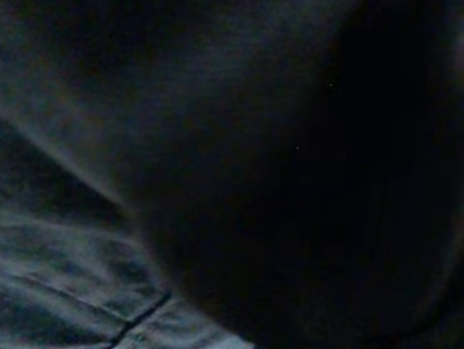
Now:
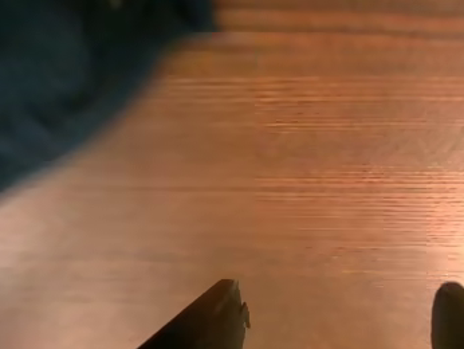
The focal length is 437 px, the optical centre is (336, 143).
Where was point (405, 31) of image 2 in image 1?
out of view
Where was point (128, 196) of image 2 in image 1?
out of view
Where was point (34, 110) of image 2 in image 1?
out of view
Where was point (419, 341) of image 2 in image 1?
out of view
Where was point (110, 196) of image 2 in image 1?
out of view
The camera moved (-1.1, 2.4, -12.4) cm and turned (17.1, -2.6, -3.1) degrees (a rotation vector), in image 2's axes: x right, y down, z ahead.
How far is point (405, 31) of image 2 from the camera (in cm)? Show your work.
Match in image 1: out of view, so can't triangulate
Estimated depth ≈ 19.2 cm
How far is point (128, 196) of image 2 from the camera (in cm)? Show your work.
Match in image 1: out of view, so can't triangulate
Estimated depth ≈ 22.2 cm
